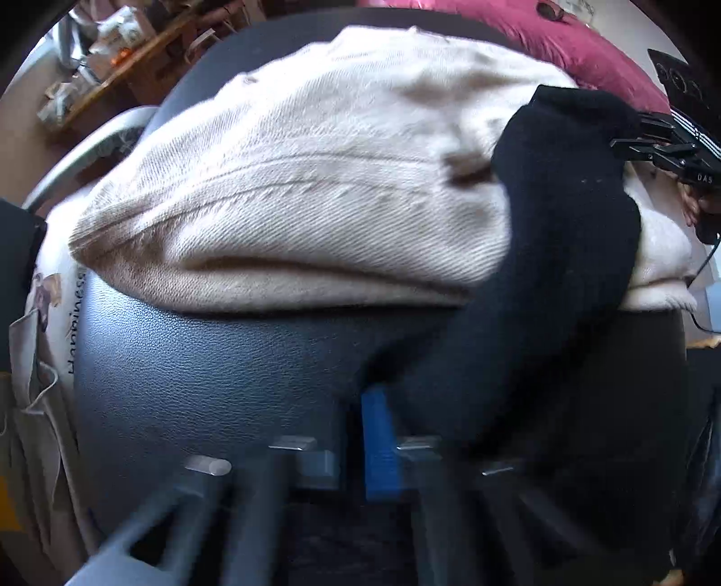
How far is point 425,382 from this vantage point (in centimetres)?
11.4

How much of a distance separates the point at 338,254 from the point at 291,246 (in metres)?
0.021

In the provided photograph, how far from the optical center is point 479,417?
0.324 feet

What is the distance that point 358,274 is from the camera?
12.3 centimetres

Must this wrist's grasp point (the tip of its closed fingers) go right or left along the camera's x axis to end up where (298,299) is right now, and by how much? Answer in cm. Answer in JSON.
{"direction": "left", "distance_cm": 2.6}

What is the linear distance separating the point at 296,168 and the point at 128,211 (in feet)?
0.383

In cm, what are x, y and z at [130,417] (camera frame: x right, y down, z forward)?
(-14.5, 6.7, 12.5)

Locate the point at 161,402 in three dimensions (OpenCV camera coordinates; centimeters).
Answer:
(-11.3, 5.2, 12.6)

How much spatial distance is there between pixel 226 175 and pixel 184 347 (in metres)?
0.095

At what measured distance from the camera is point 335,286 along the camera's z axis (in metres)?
0.124

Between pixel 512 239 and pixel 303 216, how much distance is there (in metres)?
0.094

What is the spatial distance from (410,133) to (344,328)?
106mm

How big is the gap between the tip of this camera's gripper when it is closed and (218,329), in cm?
7.6

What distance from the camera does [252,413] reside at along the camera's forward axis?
0.122m

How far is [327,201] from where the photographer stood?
11.1 cm

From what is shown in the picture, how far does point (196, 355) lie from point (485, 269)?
0.150 meters

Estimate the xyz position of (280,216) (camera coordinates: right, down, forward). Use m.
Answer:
(-0.032, -0.041, 0.111)

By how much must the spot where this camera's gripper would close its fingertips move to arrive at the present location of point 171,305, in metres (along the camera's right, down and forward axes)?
(-0.105, -0.039, 0.002)

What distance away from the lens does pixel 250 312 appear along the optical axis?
13.2 cm

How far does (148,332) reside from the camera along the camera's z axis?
5.34 inches

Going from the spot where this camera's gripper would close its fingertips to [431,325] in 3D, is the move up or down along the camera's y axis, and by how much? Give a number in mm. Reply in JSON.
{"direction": "up", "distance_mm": 29}

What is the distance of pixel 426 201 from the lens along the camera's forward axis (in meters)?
0.111
